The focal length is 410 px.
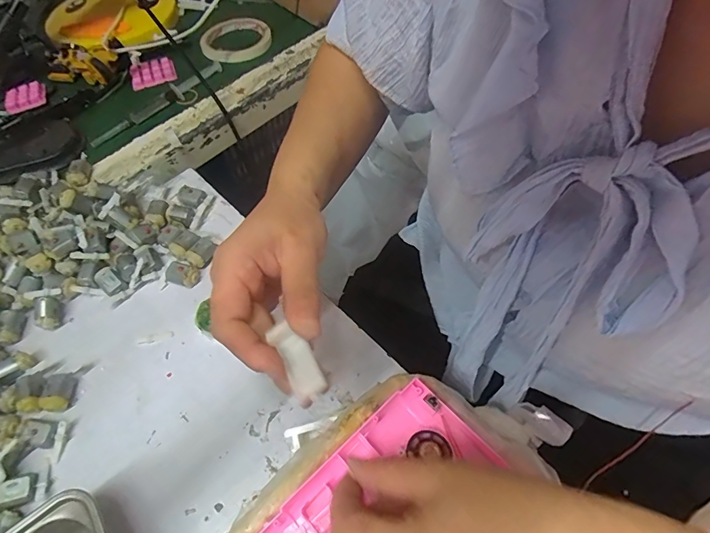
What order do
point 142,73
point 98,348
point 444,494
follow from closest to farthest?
1. point 444,494
2. point 98,348
3. point 142,73

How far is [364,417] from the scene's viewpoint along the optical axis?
0.27 metres

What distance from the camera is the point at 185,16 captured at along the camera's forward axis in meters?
0.63

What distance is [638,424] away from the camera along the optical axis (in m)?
0.32

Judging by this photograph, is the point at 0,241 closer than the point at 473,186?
No

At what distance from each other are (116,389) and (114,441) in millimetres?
41

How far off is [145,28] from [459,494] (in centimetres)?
67.4

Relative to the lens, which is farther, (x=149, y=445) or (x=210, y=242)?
(x=210, y=242)

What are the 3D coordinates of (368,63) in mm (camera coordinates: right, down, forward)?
(10, -164, 332)

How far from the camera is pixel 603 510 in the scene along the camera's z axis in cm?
17.9

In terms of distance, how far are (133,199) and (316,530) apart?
0.34m

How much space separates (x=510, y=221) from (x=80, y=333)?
0.36 meters

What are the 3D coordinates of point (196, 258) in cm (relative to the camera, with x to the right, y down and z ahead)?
(-14.9, -0.7, 36.9)

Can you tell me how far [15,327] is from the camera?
0.33 meters

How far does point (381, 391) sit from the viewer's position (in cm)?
28.6

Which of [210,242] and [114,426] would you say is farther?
[210,242]

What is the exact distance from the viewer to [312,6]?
56.1cm

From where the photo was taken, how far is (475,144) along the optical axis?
0.785ft

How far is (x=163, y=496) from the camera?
281mm

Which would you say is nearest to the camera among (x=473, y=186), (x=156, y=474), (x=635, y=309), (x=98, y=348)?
(x=635, y=309)

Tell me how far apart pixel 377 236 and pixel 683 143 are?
0.64 meters

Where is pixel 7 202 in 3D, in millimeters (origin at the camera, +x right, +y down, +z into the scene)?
(-342, -63, 369)

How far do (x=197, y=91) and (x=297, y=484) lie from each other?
0.48 m
